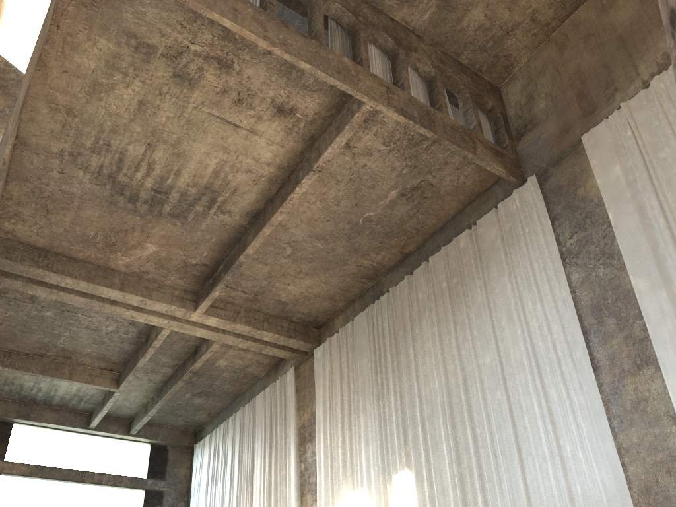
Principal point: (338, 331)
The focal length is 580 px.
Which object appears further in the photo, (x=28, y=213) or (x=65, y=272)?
(x=65, y=272)

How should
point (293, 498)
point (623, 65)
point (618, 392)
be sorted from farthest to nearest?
point (293, 498) > point (623, 65) > point (618, 392)

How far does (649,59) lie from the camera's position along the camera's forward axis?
30.2 feet

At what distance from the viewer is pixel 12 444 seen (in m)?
44.7

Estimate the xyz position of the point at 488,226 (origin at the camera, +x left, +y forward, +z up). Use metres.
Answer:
(-2.90, 11.22, 2.05)

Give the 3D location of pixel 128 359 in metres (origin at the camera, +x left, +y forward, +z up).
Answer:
(6.29, 17.40, -0.82)

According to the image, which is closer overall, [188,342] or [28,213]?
[28,213]

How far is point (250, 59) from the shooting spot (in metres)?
9.04

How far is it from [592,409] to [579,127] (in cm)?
501

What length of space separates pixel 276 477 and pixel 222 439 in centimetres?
462

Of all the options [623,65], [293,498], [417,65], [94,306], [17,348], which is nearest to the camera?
[623,65]

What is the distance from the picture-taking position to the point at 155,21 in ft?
27.7

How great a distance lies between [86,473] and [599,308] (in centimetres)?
1788

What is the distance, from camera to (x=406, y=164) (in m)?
11.1

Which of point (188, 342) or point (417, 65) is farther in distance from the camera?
point (188, 342)

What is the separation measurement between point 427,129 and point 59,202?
7.36 meters

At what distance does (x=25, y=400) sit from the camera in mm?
19634

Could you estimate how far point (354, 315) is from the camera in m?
14.9

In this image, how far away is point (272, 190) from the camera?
1152 cm

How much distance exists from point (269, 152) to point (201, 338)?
286 inches

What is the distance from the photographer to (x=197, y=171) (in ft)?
36.1

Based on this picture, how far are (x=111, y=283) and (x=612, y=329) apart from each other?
10489 millimetres

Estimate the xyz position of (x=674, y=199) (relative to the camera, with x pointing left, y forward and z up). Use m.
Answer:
(-4.69, 8.08, 1.84)
